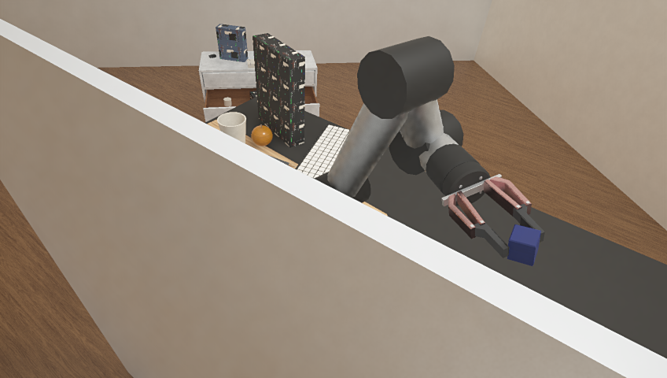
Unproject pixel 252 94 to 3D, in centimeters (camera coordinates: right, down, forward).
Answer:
(-51.5, -60.1, 243.3)

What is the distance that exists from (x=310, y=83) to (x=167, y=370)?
196.8cm

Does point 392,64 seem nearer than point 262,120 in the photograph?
Yes

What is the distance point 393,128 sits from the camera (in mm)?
583

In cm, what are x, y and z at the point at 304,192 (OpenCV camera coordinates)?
(-1.7, 0.2, 22.9)

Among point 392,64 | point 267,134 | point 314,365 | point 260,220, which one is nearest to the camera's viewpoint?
point 260,220

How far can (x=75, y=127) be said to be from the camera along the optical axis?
0.390m

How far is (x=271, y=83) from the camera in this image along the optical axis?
1147mm

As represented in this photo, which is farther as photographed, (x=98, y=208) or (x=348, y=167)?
(x=348, y=167)

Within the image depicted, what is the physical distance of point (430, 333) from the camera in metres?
0.218

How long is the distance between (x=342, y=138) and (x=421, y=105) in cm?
68.8

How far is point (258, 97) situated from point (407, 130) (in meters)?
0.774

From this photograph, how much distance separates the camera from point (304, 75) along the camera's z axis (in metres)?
1.078

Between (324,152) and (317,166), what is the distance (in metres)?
0.075

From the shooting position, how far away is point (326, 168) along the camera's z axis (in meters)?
1.106

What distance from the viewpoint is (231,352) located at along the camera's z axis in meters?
0.483

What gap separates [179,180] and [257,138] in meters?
0.872

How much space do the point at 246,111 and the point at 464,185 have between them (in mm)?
964

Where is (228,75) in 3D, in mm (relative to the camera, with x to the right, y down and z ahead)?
(-649, -698, 2354)

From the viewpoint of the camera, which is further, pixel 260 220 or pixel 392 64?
pixel 392 64

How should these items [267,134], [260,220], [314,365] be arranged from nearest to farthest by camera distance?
[260,220] → [314,365] → [267,134]

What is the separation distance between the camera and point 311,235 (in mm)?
238

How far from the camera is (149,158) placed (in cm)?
32.2
